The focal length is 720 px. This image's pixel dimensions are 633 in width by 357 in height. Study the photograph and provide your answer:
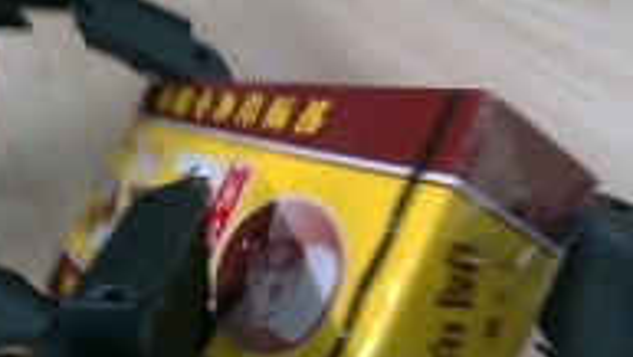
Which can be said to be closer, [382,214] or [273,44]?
[382,214]

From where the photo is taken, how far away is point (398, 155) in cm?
8.4

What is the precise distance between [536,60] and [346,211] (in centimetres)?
15.5

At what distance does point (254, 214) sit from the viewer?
0.118m

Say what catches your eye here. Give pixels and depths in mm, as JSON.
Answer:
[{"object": "box", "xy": [352, 280], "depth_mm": 81}]

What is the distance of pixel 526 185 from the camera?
3.24 inches

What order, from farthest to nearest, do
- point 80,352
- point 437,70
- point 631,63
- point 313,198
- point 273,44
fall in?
1. point 273,44
2. point 437,70
3. point 631,63
4. point 313,198
5. point 80,352

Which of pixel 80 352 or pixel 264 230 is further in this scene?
pixel 264 230

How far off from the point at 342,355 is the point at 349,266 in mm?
12

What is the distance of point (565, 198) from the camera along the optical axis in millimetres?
86

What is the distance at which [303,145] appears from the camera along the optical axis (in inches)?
4.68

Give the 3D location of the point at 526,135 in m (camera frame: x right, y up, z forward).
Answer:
(0.024, 0.005, 0.081)

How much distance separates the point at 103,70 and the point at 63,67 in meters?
0.035

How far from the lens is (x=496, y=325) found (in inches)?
3.27

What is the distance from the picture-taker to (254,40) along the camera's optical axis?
0.298 m

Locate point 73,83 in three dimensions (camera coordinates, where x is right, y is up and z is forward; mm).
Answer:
(-120, 47, 352)

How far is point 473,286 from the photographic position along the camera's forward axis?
3.16 inches

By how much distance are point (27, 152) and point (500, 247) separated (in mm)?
307
